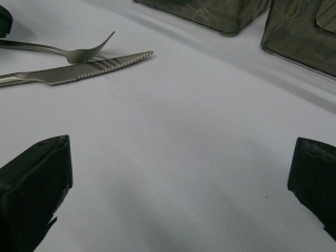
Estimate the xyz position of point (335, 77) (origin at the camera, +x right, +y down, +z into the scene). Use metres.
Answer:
(0.121, -0.035, 0.170)

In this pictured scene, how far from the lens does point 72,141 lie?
158 millimetres

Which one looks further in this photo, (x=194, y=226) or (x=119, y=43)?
(x=119, y=43)

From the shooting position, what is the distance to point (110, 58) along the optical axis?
0.698 feet

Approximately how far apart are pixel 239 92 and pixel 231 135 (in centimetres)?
4.0

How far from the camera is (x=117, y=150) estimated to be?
0.492 ft

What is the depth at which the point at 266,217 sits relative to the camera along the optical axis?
117 millimetres

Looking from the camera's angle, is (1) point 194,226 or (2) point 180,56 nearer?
(1) point 194,226

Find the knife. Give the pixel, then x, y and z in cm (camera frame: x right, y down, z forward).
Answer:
(60,75), at (-9.6, -4.6, 19.9)

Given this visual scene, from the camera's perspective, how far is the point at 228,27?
20.9 cm

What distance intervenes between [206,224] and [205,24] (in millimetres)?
183

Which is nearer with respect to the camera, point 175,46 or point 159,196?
point 159,196

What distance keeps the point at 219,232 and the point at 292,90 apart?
0.113m

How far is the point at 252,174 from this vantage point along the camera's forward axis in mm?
132

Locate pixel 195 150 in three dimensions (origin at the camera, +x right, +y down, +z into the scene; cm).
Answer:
(1.7, 1.5, 14.5)

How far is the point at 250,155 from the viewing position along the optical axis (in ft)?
0.456

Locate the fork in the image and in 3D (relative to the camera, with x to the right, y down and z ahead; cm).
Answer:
(67, 54), at (-9.9, -7.1, 22.0)

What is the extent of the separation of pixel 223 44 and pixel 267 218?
151mm

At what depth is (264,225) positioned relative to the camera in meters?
0.115
